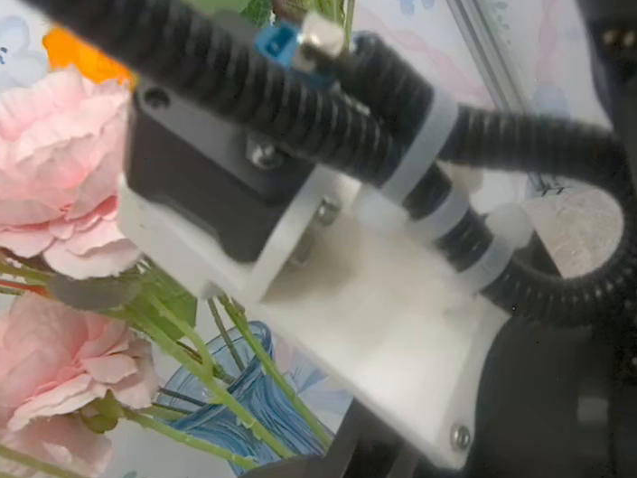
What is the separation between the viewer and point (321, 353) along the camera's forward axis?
0.12 m

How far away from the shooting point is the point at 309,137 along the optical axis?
8.6cm

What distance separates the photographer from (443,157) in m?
0.09

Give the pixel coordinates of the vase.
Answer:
(284,416)

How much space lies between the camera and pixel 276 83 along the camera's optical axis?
82 mm

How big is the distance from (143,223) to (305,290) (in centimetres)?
3.5

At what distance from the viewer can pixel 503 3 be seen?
0.82 metres

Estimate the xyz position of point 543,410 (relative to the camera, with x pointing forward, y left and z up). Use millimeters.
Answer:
(118, -47, -34)

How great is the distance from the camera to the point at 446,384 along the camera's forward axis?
0.423 ft

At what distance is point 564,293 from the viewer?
0.11 m

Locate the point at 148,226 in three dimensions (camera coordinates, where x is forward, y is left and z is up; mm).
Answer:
(133, 33, 2)

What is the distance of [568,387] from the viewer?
115mm

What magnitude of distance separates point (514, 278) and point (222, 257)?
5.7 centimetres

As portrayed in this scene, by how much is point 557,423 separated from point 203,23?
9.3 centimetres
